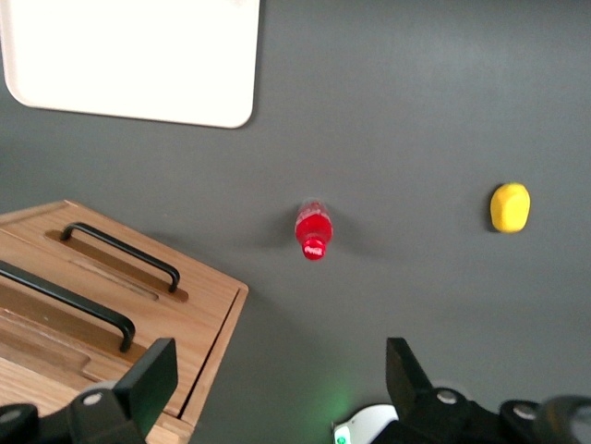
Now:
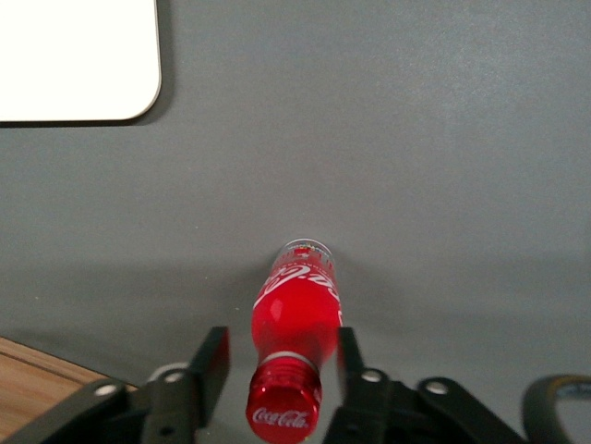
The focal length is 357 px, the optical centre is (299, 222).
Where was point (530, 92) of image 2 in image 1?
[437, 139]
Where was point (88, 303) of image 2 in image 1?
[193, 221]
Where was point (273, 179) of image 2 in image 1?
[302, 167]
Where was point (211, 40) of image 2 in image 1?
[280, 91]
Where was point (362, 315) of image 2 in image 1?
[339, 243]
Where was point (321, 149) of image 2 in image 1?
[329, 154]
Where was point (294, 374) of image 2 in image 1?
[316, 240]
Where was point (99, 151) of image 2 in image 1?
[212, 140]
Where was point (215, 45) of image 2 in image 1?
[281, 94]
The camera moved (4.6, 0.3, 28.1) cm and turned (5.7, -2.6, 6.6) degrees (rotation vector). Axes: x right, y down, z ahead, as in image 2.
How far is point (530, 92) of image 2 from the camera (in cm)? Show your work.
Match in image 1: (437, 139)
Lens distortion: small
Without the rotation = (437, 139) rotated by (-5.7, 2.6, -6.6) degrees = (444, 158)
Shift in x = 444 - 530 = -86 px
Pixels from centre = 444 - 299 = 145 px
Depth = (focal length * move right - pixels from centre * move ahead) / shift = (357 * 4.6 - 145 * 28.1) / (-86) = (1642.2 - 4074.5) / (-86) = -2432.3 / (-86) = 28.3 cm
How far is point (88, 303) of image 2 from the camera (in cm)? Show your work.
Match in image 1: (193, 221)
Lens distortion: small
Without the rotation = (193, 221) rotated by (-5.7, 2.6, -6.6) degrees = (212, 268)
Shift in x = 212 - 88 = 124 px
Pixels from centre = 212 - 299 = -87 px
Depth = (focal length * move right - pixels from centre * move ahead) / shift = (357 * 4.6 - (-87) * 28.1) / 124 = (1642.2 - (-2444.7)) / 124 = 4086.9 / 124 = 33.0 cm
